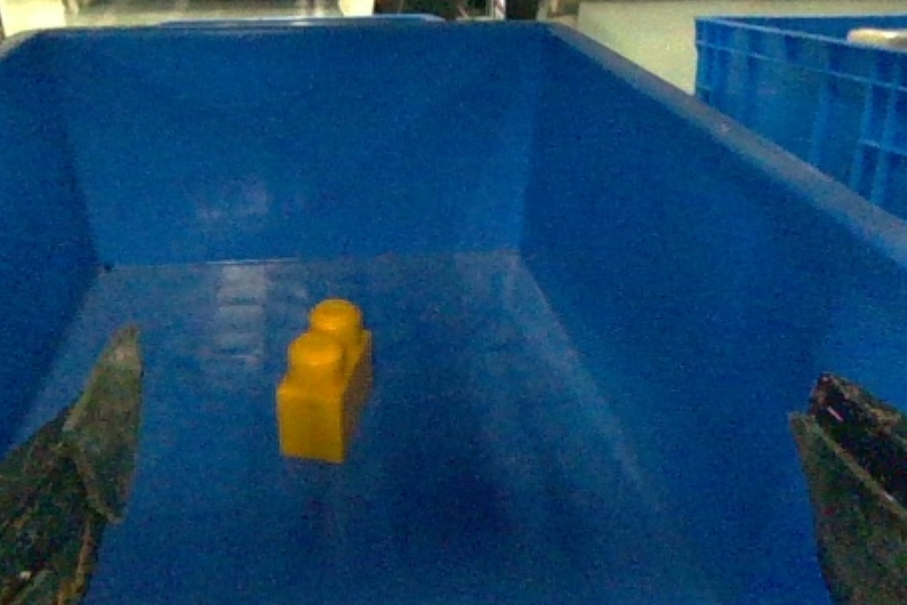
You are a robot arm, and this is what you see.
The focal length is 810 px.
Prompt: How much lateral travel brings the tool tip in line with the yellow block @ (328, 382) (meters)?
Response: left: 0.039 m

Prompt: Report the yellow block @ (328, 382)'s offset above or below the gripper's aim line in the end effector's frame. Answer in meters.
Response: down: 0.179 m

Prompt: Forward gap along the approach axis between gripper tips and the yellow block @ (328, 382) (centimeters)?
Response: approx. 21.4 cm

